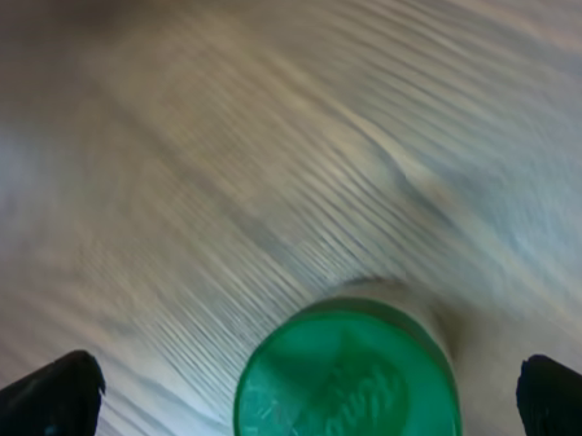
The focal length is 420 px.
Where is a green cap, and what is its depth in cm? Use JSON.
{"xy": [346, 392], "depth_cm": 11.3}
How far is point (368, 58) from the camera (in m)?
0.206
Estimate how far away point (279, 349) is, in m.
0.120
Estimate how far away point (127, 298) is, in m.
0.232
